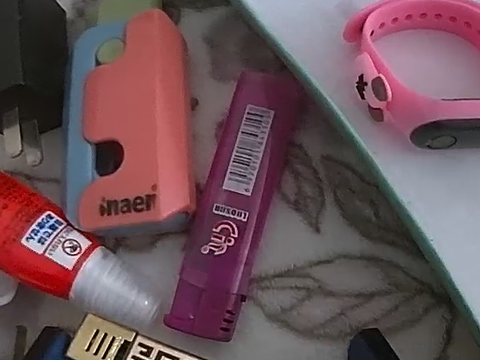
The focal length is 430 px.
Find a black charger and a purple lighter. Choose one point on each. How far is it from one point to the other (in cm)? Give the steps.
Black charger: at (12, 49), depth ≈ 11.8 cm
Purple lighter: at (234, 205), depth ≈ 12.2 cm
Offset in the image plane ≈ 8.3 cm
Depth offset = 12.2 − 11.8 = 0.4 cm
Total distance = √(offset in the image plane² + depth offset²) = √(8.3² + 0.4²) = 8.3 cm
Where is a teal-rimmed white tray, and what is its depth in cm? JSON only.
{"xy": [446, 240], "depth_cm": 11.4}
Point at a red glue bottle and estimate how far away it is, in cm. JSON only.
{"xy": [37, 233], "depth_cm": 11.9}
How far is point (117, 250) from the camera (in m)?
0.138
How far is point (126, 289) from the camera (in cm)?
12.3
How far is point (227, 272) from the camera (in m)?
0.120
